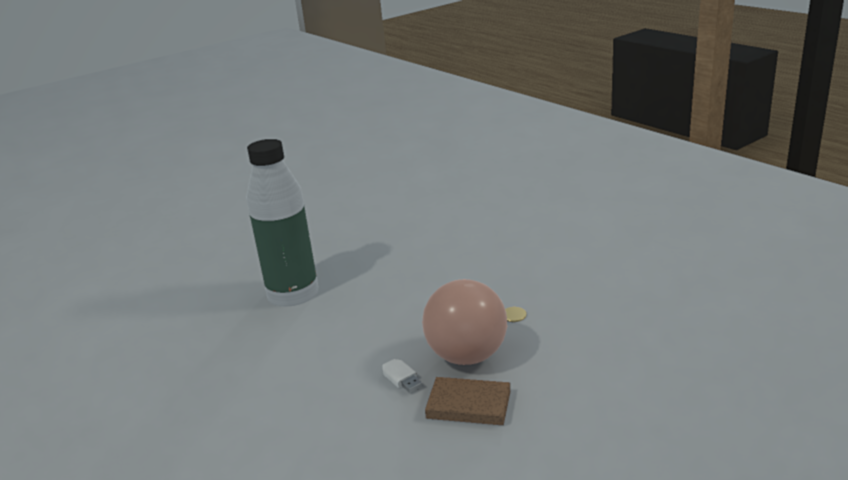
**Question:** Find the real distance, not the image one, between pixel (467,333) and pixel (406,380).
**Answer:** About 2.5 inches.

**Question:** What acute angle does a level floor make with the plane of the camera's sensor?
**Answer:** About 62°.

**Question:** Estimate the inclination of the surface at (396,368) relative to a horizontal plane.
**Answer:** About 1°.

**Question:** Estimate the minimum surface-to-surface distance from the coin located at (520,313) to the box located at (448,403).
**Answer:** About 3.6 inches.

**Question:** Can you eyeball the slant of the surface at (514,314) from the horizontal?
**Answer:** About 0°.

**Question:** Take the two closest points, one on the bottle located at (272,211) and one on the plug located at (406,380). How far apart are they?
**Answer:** About 5.3 inches.

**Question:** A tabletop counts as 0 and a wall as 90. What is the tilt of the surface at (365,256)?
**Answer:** About 0°.

